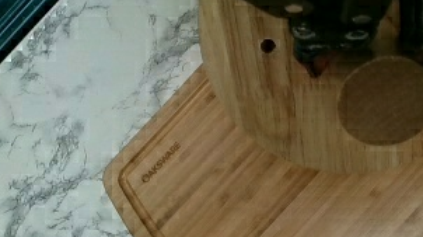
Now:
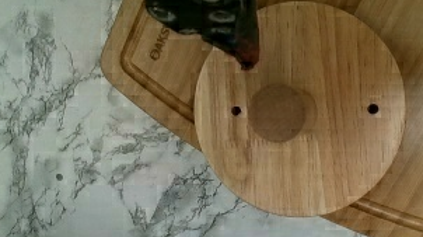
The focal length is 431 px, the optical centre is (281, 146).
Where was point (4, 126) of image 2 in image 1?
[14, 194]
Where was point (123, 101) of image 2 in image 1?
[111, 204]
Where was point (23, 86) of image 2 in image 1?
[41, 168]
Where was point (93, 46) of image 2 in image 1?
[105, 156]
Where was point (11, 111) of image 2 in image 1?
[25, 184]
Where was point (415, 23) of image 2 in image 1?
[341, 215]
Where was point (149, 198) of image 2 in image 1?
out of view
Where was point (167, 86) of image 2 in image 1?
[145, 204]
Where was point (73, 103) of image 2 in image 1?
[73, 193]
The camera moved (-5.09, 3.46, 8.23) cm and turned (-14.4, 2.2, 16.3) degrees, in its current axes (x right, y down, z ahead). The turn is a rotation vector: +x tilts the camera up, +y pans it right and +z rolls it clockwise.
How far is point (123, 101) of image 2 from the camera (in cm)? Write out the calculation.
Match in image 1: (111, 204)
Lens distortion: small
With the camera's turn undone = (111, 204) rotated by (14.4, -2.2, -16.3) degrees = (103, 144)
Shift in y = 144 - 101 = 43 px
Pixels from centre = 144 - 146 = -2 px
Depth = (focal length × move down - pixels from centre × move ahead) / shift = (431 × 3.46 - (-2) × 8.23) / 43 = (1491.26 - (-16.46)) / 43 = 1507.72 / 43 = 35.1 cm
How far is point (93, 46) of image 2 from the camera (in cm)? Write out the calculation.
Match in image 1: (105, 156)
Lens distortion: small
With the camera's turn undone = (105, 156) rotated by (14.4, -2.2, -16.3) degrees = (78, 100)
Shift in y = 100 - 46 = 54 px
Pixels from centre = 100 - 146 = -46 px
Depth = (focal length × move down - pixels from centre × move ahead) / shift = (431 × 3.46 - (-46) × 8.23) / 54 = (1491.26 - (-378.58)) / 54 = 1869.84 / 54 = 34.6 cm
